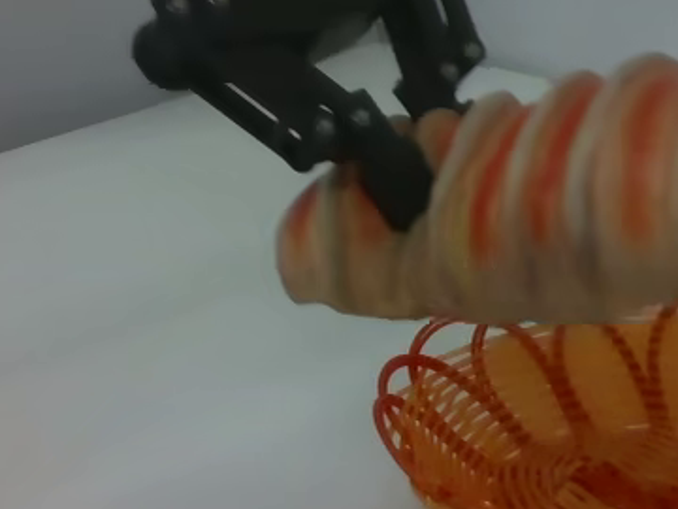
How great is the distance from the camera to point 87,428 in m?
0.468

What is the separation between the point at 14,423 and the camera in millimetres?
485

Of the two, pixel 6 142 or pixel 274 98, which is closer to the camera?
pixel 274 98

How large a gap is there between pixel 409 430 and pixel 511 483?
1.58 inches

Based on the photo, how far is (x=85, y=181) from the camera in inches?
31.05

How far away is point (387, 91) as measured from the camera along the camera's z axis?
0.857m

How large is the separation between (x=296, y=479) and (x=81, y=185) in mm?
426

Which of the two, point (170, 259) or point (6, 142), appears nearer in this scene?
point (170, 259)

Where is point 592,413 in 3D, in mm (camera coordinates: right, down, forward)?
(86, 54, 385)

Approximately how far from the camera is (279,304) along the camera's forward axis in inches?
21.41

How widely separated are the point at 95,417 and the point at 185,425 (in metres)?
0.045

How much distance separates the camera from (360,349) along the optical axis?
48.6 cm

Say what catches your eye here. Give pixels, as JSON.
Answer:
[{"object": "bread", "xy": [596, 181]}]

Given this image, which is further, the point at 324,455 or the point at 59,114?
the point at 59,114

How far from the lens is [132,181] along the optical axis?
2.524ft

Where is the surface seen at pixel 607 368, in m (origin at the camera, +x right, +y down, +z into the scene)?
(0.091, 0.039, 0.385)

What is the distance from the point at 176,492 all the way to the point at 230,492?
21 mm

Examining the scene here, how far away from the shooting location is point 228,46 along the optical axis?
267 mm
